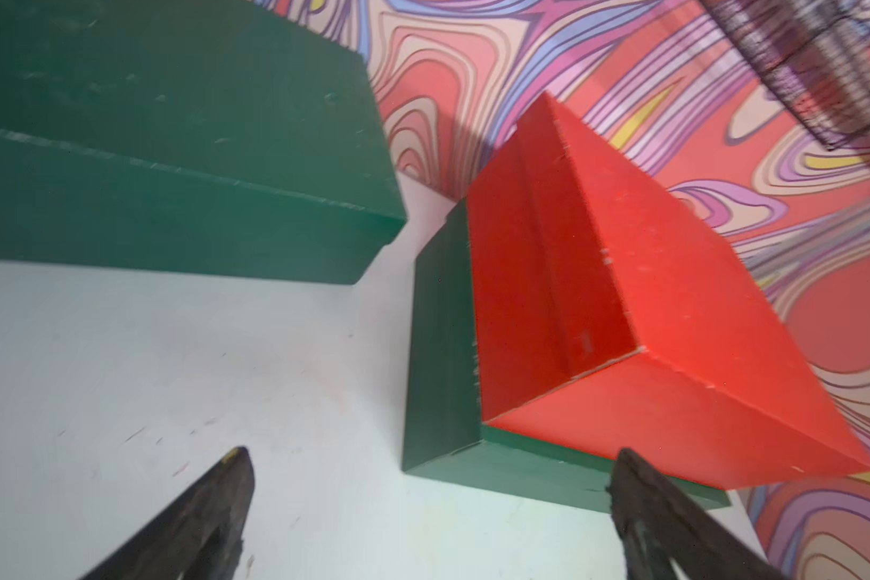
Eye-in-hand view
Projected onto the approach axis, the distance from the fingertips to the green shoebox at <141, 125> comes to 7 inches.
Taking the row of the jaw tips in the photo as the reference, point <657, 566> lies below it.
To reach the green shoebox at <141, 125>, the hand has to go left.
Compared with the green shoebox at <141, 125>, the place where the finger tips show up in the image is lower.
